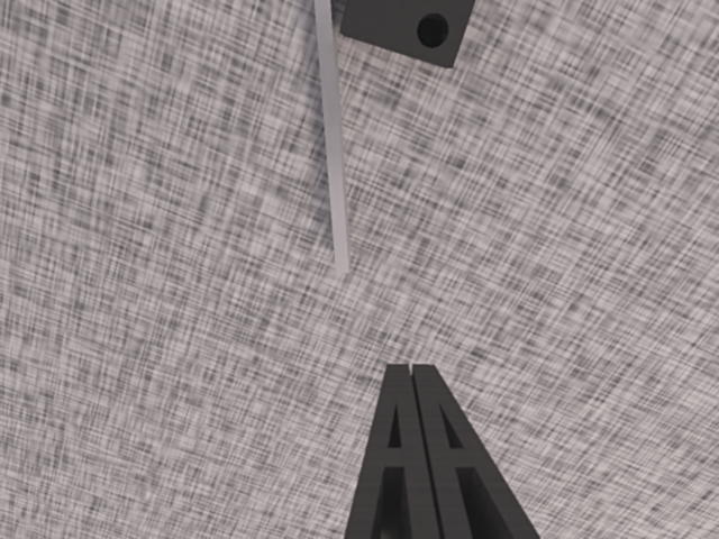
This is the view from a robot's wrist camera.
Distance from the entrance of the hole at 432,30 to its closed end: 26 millimetres
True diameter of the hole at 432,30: 16 millimetres
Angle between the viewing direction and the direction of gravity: 23 deg
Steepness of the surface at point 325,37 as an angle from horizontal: 0 deg
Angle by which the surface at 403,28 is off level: 0 deg
